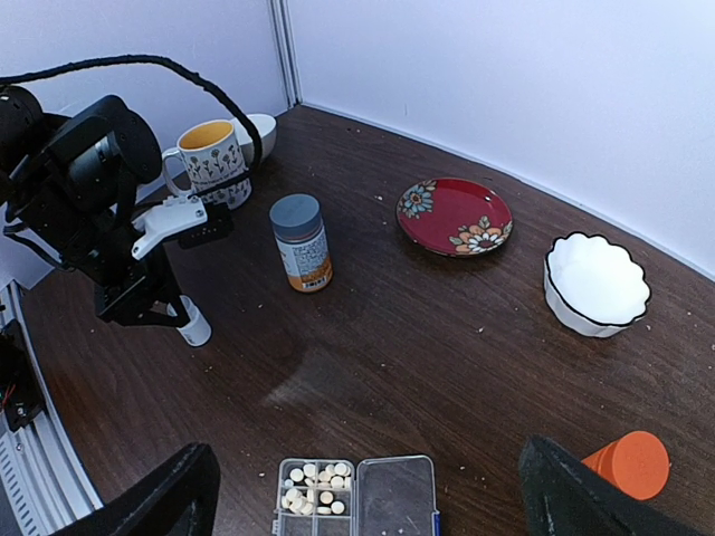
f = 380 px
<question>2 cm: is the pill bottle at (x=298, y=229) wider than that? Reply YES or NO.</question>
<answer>YES</answer>
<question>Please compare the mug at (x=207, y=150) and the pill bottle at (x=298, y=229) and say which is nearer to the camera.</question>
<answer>pill bottle</answer>
